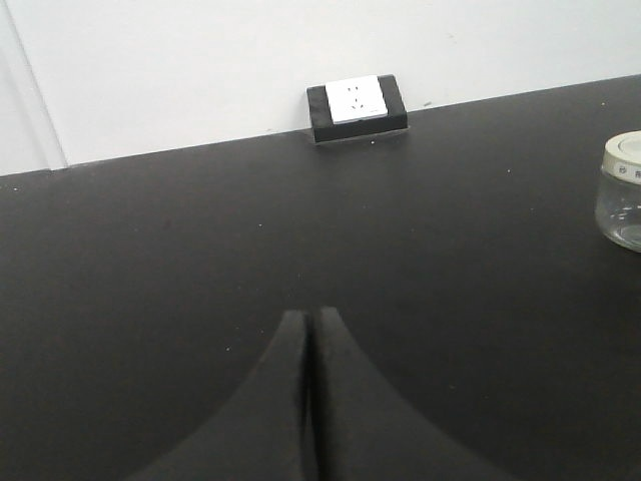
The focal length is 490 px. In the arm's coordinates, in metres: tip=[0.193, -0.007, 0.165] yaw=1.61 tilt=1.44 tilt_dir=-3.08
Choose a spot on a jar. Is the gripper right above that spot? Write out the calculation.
Jar: at (619, 184)
Where the gripper would land: below the picture
Gap right in the picture ≈ 0.227 m
Gap up in the picture ≈ 0.249 m
Picture right, in the arm's axes = (cos(yaw), sin(yaw)) = (cos(1.61), sin(1.61)) = (-0.039, 0.999)
Picture up, in the arm's axes = (-sin(yaw), cos(yaw)) = (-0.999, -0.039)
Move = gap right × picture right + gap up × picture up = 0.227 × (-0.039, 0.999) + 0.249 × (-0.999, -0.039) = (-0.258, 0.217) m
Target = tip + move = (0.193, -0.007) + (-0.258, 0.217) = (-0.065, 0.210) m
Length of the move = √((-0.258)² + 0.217²) = 0.337 m
Lined up (within 0.02 m)? 0.337 ≥ 0.02, so no
